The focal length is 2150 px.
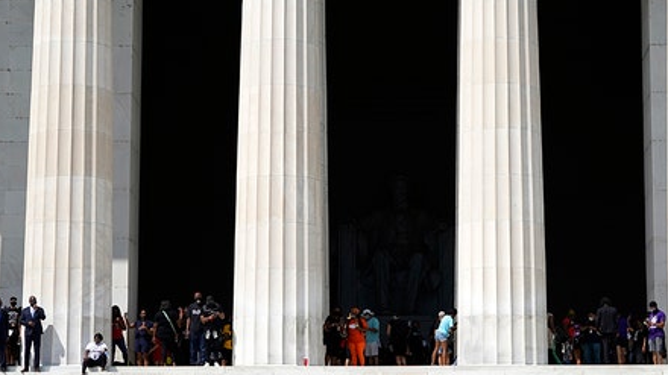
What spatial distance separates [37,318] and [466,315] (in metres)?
11.1

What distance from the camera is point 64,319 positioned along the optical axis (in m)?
56.3

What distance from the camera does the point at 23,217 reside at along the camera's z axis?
63851 millimetres

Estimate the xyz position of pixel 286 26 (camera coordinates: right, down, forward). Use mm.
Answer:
(-1276, -4298, 57538)

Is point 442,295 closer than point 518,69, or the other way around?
point 518,69

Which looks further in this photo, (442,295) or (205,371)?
(442,295)

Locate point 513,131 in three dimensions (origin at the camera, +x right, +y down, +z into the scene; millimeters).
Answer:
(4766, -1489, 56877)

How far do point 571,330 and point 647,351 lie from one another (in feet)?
7.33

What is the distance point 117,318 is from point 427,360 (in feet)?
36.1

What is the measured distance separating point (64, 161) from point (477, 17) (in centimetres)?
1164

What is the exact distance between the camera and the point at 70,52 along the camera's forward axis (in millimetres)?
57796

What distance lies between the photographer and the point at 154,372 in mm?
53539

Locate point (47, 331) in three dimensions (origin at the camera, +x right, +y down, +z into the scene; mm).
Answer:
(-7439, 3752, 56211)

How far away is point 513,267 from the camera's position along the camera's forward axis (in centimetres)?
5611

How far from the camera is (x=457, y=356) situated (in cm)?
5668

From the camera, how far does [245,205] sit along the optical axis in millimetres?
56926

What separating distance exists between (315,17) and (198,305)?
839 centimetres

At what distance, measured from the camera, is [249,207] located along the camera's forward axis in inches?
2236

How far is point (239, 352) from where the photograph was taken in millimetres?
56098

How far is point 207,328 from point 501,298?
794 cm
